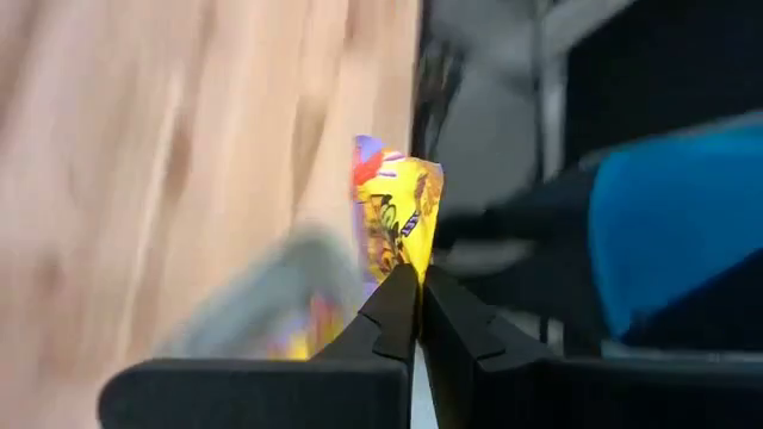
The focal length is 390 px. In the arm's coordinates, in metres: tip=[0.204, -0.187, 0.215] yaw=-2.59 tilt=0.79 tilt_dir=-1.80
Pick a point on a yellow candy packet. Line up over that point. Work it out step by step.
Yellow candy packet: pixel (399, 215)
Going straight down, the gripper lands at: (225, 287)
Error right in the picture ~ -0.001 m
Error up in the picture ~ 0.022 m
Picture right, in the arm's axes = (cos(yaw), sin(yaw)) = (cos(-2.59), sin(-2.59)) = (-0.852, -0.524)
Picture up, in the arm's axes = (-sin(yaw), cos(yaw)) = (0.524, -0.852)
Move = error right * picture right + error up * picture up = -0.001 * (-0.852, -0.524) + 0.022 * (0.524, -0.852) = (0.012, -0.018) m
Target = tip + move = (0.204, -0.187) + (0.012, -0.018) = (0.216, -0.205) m
Length of the move = sqrt(0.012**2 + (-0.018)**2) = 0.022 m
Lined up before the move (within 0.02 m)? 0.022 >= 0.02, so no
